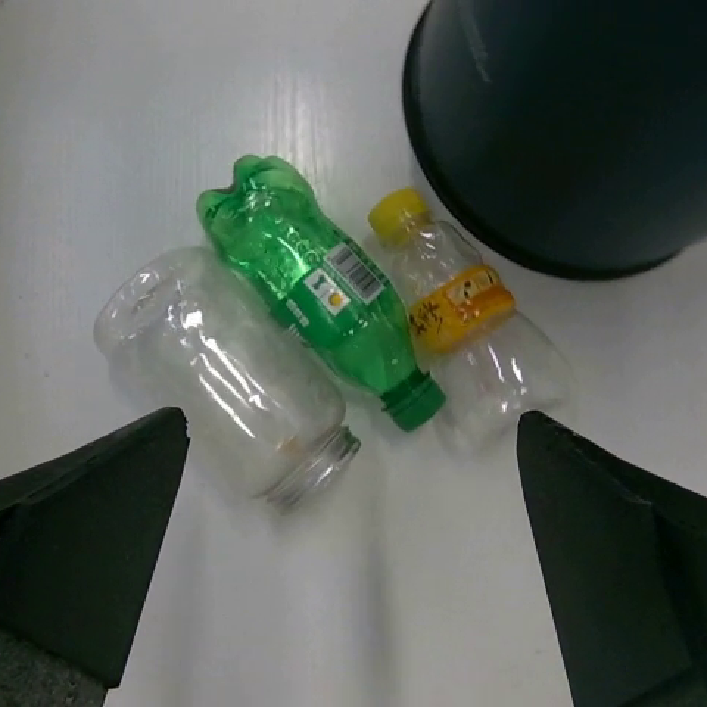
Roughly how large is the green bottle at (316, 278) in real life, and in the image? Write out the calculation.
True size ≈ 15.2 cm
Edge pixels: (233, 184), (433, 412)
Size in pixels = √((433 - 233)² + (412 - 184)²) = 303 px
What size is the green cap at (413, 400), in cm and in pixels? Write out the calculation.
True size ≈ 2.8 cm
Edge pixels: (392, 417), (436, 384)
Size in pixels = √((436 - 392)² + (417 - 384)²) = 55 px
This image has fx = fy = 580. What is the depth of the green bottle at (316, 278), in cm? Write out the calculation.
Distance = focal length · true size / size in pixels = 580 · 15.2 / 303 = 29.1 cm
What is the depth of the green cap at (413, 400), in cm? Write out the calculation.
Distance = focal length · true size / size in pixels = 580 · 2.8 / 55 = 29.5 cm
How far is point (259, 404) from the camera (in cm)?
27.4
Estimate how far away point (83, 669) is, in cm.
9.8
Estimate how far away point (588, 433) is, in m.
0.353
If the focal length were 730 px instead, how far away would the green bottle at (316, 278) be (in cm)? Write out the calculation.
Distance = focal length · true size / size in pixels = 730 · 15.2 / 303 = 36.6 cm
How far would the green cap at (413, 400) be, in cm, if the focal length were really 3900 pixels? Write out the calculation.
Distance = focal length · true size / size in pixels = 3900 · 2.8 / 55 = 198.5 cm
